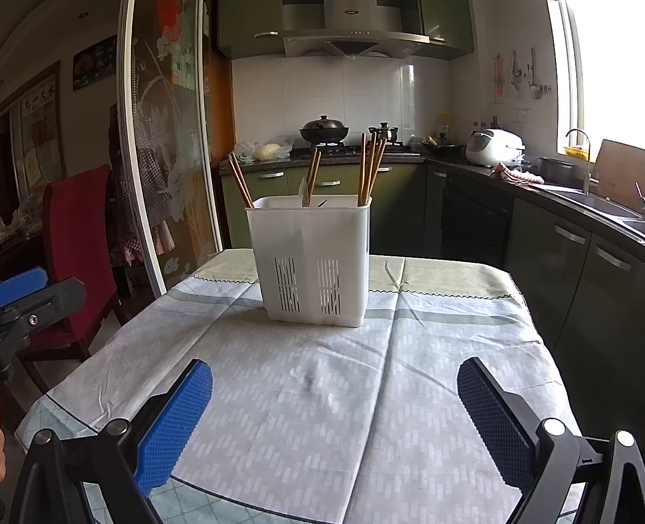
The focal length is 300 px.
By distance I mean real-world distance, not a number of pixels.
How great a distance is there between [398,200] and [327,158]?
51.8 centimetres

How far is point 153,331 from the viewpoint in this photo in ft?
1.290

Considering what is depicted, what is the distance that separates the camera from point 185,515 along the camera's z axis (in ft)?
0.514

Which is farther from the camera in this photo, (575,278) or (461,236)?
(461,236)

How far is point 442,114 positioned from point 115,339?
253.7 centimetres

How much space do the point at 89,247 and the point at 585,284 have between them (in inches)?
67.18

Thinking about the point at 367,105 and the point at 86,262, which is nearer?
the point at 86,262

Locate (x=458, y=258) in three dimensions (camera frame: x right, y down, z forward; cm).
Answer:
(70.9, -2.7, 147.8)

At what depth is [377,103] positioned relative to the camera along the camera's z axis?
2.089 metres

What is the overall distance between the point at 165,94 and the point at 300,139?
129.9 centimetres

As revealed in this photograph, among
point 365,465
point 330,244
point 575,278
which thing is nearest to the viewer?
point 365,465

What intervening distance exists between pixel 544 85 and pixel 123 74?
1938mm

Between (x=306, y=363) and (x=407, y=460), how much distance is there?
0.160 m

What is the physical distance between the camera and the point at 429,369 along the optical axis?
0.301 meters

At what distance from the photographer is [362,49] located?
169.9cm

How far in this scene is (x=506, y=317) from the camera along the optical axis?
368 mm

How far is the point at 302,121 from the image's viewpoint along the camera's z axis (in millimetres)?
2117

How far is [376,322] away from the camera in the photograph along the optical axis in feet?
1.280

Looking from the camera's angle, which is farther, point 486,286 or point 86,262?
point 86,262

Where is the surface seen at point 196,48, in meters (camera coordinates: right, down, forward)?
(-0.681, -1.154, 1.227)

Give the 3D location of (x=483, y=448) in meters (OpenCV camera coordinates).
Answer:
(0.140, 0.161, 0.200)

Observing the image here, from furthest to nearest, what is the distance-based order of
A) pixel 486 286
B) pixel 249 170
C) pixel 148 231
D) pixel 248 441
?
pixel 249 170
pixel 148 231
pixel 486 286
pixel 248 441

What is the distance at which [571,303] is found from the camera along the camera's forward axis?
687mm
